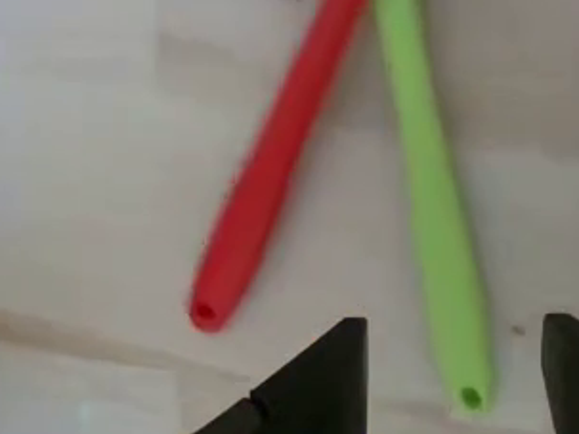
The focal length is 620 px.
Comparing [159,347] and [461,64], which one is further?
[159,347]

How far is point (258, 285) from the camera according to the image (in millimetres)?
207

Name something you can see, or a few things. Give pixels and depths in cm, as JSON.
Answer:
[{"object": "red utensil", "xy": [297, 119], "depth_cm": 17.3}, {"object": "green utensil", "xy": [427, 222], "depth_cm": 17.7}]

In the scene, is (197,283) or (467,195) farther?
(197,283)

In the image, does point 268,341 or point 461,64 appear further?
point 268,341

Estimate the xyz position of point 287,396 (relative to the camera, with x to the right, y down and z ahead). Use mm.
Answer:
(0, 21, 75)

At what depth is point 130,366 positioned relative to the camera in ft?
0.76

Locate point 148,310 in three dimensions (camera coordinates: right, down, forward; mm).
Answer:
(-47, 32, 221)

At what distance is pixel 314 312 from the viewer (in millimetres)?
206

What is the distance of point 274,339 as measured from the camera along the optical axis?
0.699ft

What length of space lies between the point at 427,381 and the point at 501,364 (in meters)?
0.03

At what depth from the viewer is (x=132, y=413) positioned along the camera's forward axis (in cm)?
24.0

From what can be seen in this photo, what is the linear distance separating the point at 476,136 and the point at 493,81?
1.6cm

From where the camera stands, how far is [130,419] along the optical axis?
24.1cm

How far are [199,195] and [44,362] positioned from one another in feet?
0.31

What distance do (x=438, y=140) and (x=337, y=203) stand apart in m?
0.04

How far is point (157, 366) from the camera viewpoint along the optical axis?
22.9cm

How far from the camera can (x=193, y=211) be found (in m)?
0.20
